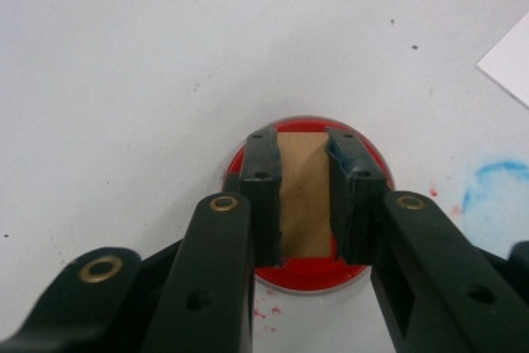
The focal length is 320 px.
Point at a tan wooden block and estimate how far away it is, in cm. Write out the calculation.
Pixel: (304, 193)
Opposite edges: (302, 133), (307, 258)
Size in the image = sqrt((307 - 302)^2 + (258 - 133)^2) = 125 px
Actual size ≈ 4.0 cm
Depth = focal length * actual size / size in the image = 320 * 4.0 / 125 = 10.2 cm
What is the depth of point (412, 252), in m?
0.063
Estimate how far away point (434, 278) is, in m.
0.056
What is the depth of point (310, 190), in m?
0.102
